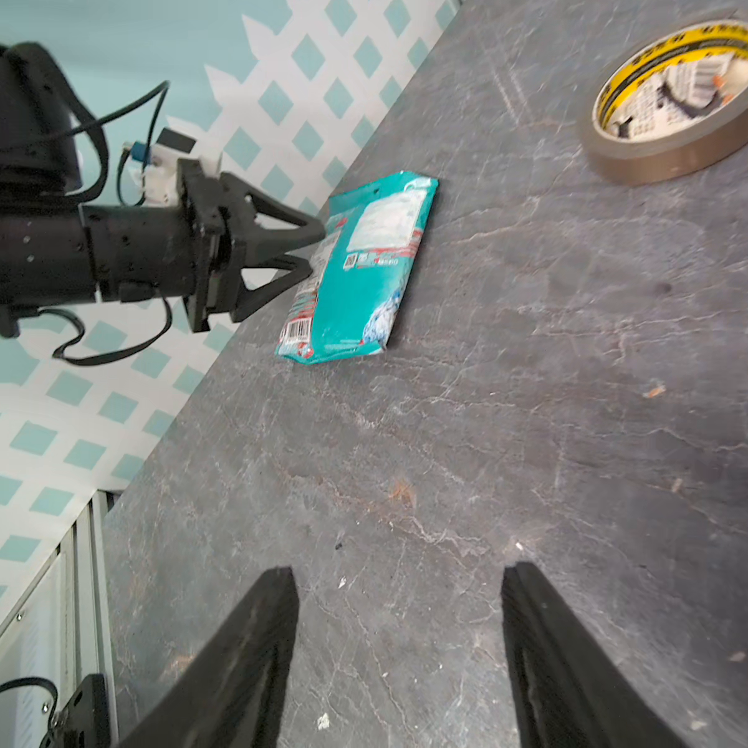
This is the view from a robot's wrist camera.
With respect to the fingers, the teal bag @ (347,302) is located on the left.
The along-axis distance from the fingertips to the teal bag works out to 0.245 m.
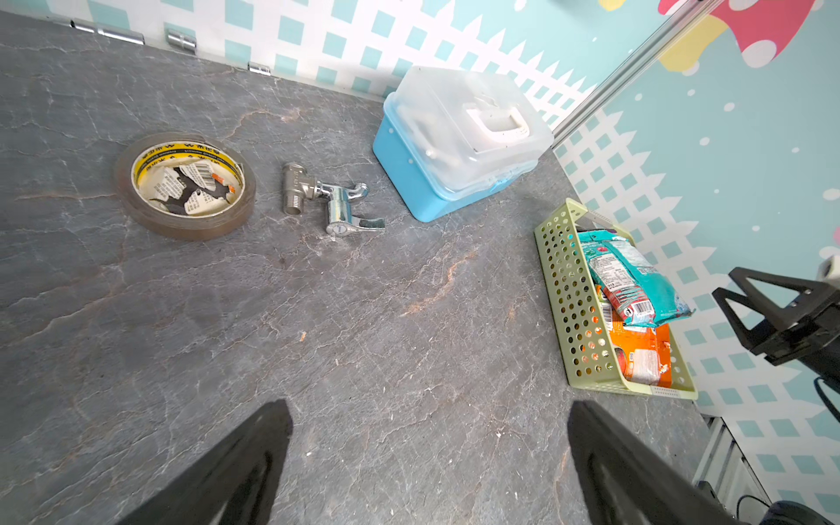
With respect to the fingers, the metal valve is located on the left.
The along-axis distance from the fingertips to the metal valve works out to 0.255 m.
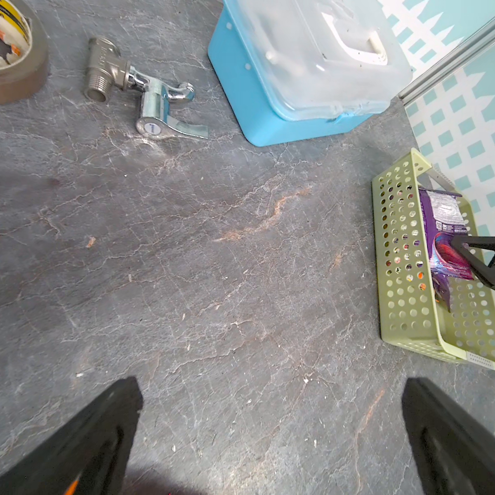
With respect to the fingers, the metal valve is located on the left.
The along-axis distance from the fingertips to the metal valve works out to 0.225 m.
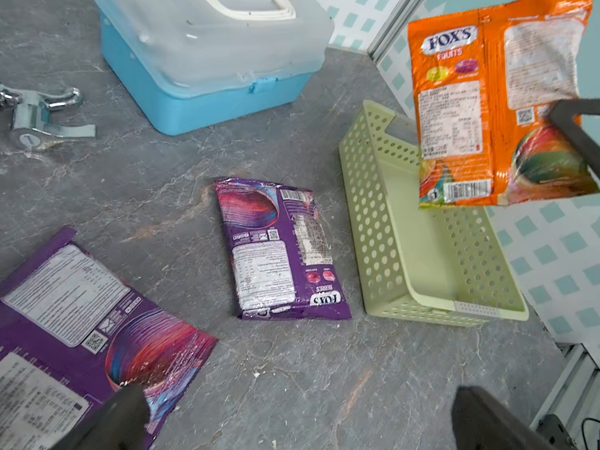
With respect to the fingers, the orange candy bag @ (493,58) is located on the right.
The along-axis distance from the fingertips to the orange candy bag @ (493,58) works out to 0.238 m.
